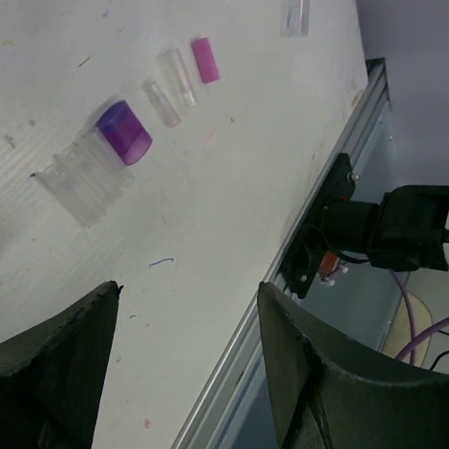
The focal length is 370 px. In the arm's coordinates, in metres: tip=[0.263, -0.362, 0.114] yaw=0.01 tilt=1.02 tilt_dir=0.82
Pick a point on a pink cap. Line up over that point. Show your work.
Pink cap: at (202, 48)
Spot straight below the gripper: (62, 242)
Error right in the image: about 0.112 m
Error up in the image: about 0.129 m
Image right, in the arm's axes = (cos(yaw), sin(yaw)) = (cos(0.01), sin(0.01)) = (1.000, 0.010)
Image up, in the arm's axes = (-sin(yaw), cos(yaw)) = (-0.010, 1.000)
Move = error right * image right + error up * image up = 0.112 * (1.000, 0.010) + 0.129 * (-0.010, 1.000) = (0.111, 0.130) m
Target = tip + move = (0.263, -0.362) + (0.111, 0.130) = (0.374, -0.232) m
Length of the move = sqrt(0.111^2 + 0.130^2) = 0.171 m
Lined up already (within 0.02 m)? 0.171 >= 0.02, so no
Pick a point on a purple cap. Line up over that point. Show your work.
Purple cap: at (118, 124)
Spot straight below the gripper: (62, 242)
Error right in the image: about 0.032 m
Error up in the image: about 0.068 m
Image right, in the arm's axes = (cos(yaw), sin(yaw)) = (cos(0.01), sin(0.01)) = (1.000, 0.010)
Image up, in the arm's axes = (-sin(yaw), cos(yaw)) = (-0.010, 1.000)
Move = error right * image right + error up * image up = 0.032 * (1.000, 0.010) + 0.068 * (-0.010, 1.000) = (0.031, 0.068) m
Target = tip + move = (0.263, -0.362) + (0.031, 0.068) = (0.294, -0.294) m
Length of the move = sqrt(0.031^2 + 0.068^2) = 0.075 m
Lined up already (within 0.02 m)? 0.075 >= 0.02, so no
